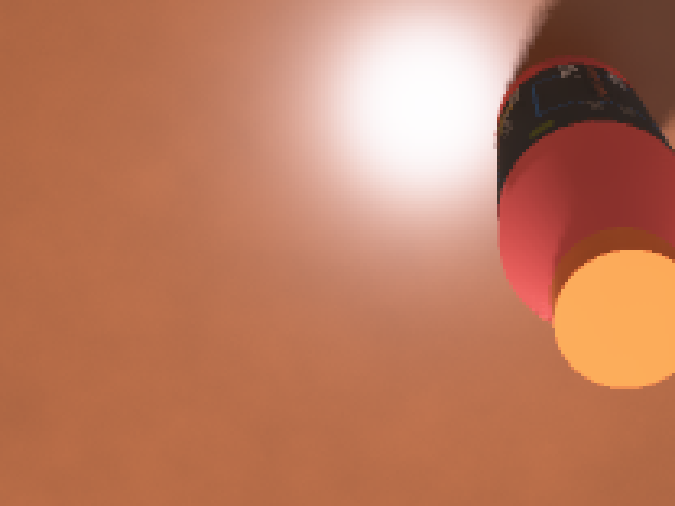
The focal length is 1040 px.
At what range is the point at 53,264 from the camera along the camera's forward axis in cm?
39.1

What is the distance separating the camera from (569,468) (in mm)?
394

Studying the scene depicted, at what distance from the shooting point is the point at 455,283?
0.37m

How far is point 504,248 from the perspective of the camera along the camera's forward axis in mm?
247

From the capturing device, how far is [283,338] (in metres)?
0.39

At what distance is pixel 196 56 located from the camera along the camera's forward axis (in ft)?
1.17

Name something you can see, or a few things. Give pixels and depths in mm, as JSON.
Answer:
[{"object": "bottle", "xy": [598, 218], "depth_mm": 218}]
